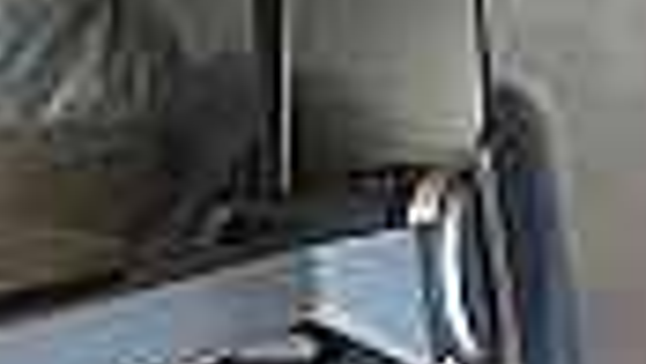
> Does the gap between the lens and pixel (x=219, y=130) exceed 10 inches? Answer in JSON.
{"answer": true}
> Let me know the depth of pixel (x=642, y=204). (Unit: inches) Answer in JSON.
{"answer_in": 14.3}
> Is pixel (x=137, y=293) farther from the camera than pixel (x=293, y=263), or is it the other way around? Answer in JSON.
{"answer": "pixel (x=293, y=263)"}
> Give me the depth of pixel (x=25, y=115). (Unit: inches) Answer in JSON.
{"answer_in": 12.4}
